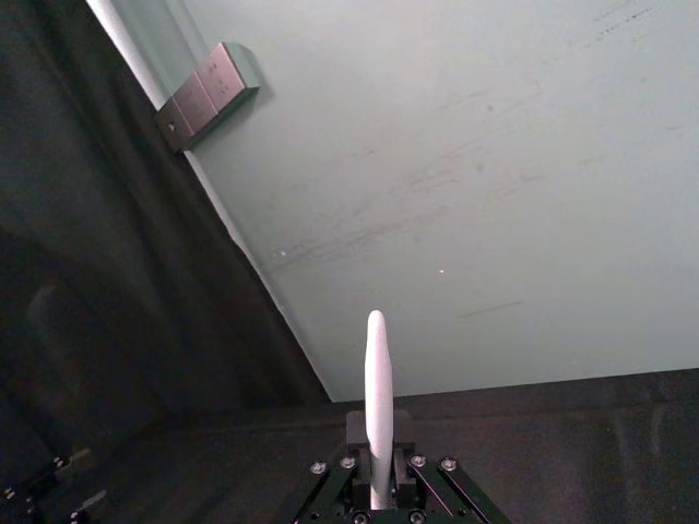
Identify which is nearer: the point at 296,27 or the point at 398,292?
the point at 296,27

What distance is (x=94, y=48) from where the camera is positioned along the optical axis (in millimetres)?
862

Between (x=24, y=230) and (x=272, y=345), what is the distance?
519mm

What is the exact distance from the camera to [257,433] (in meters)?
0.58

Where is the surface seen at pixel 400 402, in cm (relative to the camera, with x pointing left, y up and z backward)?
(-5.7, -15.3, -47.0)

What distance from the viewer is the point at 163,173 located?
0.91 metres

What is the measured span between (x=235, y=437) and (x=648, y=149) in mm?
663

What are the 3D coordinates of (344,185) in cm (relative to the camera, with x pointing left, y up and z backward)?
(0.7, 14.1, -77.7)

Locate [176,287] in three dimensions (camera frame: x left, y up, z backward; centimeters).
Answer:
(36.3, -5.2, -90.6)

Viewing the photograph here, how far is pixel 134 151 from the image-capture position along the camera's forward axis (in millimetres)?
890

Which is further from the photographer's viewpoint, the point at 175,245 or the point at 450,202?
the point at 175,245

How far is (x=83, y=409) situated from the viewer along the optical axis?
31.46 inches

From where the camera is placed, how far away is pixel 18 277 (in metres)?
0.76

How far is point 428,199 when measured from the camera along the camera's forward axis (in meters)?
0.70

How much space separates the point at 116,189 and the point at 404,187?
23.15 inches

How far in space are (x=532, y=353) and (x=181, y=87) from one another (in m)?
0.81

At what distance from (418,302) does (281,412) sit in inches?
12.79

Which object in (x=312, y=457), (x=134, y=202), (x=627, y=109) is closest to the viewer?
(x=312, y=457)

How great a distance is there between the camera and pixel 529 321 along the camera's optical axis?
700 mm

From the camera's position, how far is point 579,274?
0.63 m

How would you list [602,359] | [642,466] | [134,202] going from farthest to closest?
[134,202], [602,359], [642,466]

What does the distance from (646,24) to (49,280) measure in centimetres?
99.2

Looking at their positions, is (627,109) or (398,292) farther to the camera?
(398,292)
